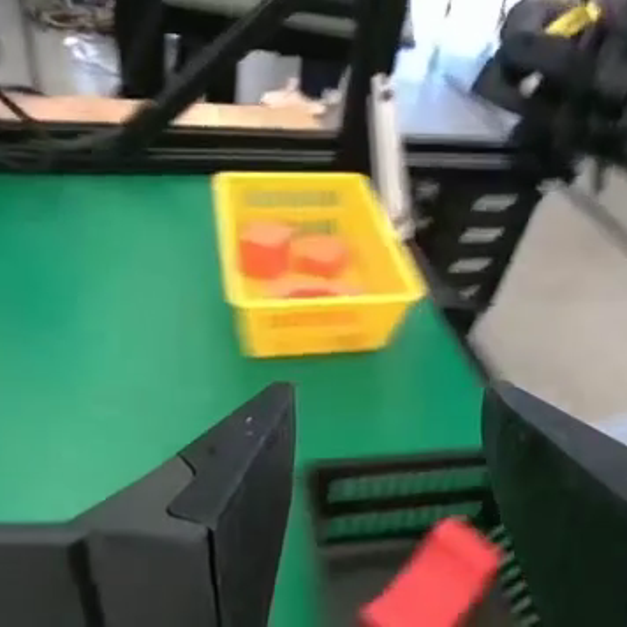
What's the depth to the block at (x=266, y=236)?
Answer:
About 41.0 centimeters.
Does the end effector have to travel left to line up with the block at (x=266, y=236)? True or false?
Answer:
True.
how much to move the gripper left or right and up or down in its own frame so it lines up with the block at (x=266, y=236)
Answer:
6.1 centimeters to the left, then 3.1 centimeters down.
